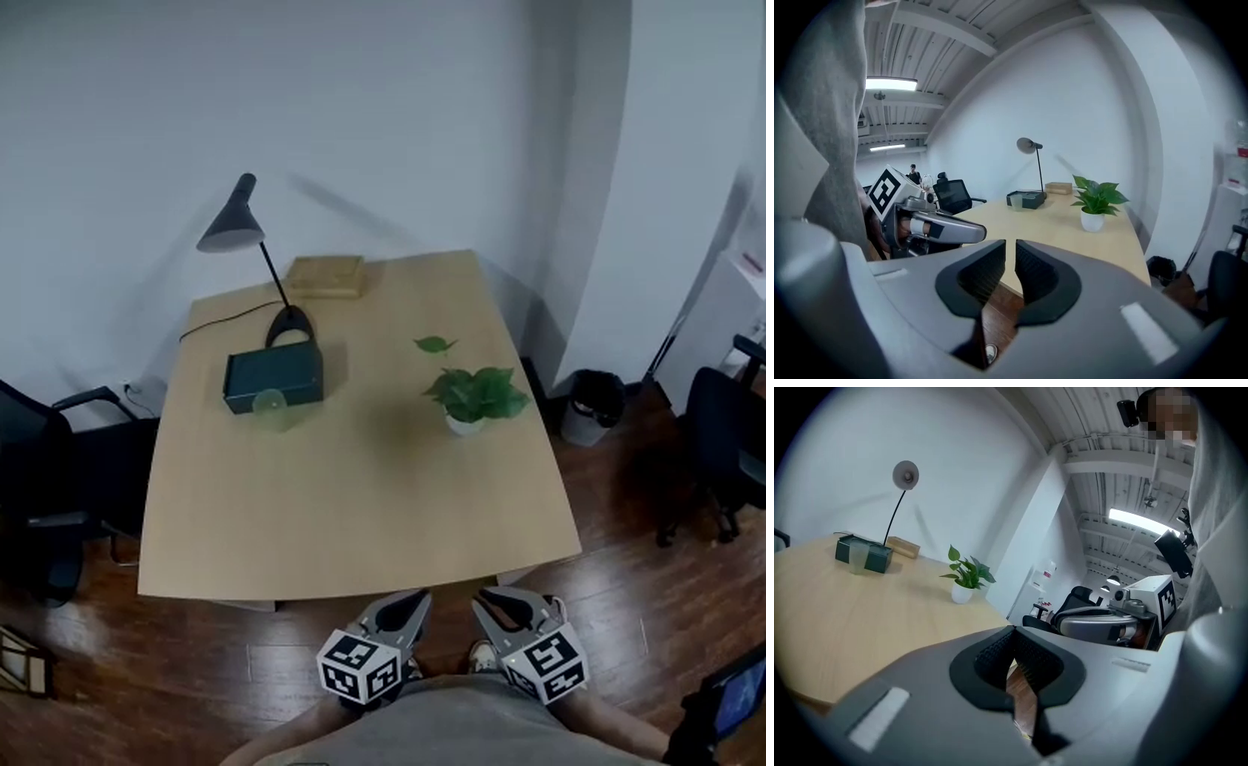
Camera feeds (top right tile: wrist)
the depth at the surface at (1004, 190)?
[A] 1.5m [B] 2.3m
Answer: [A] 1.5m
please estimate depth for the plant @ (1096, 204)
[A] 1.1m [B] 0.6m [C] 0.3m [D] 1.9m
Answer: [C] 0.3m
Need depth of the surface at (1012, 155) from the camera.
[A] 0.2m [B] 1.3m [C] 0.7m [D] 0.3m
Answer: [B] 1.3m
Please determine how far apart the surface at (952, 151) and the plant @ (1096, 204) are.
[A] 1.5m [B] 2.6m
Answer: [B] 2.6m
